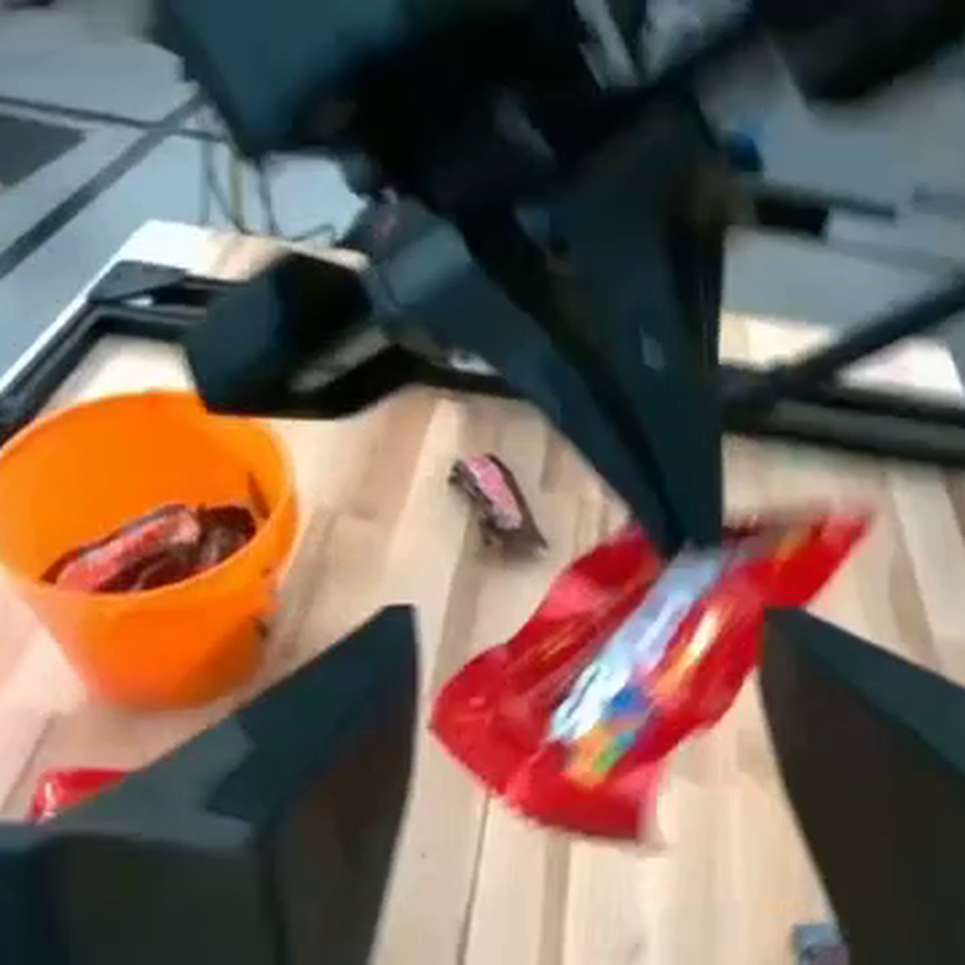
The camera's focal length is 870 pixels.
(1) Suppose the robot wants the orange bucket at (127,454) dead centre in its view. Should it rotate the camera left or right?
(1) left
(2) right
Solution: (1) left
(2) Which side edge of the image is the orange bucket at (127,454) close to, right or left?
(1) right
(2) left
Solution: (2) left
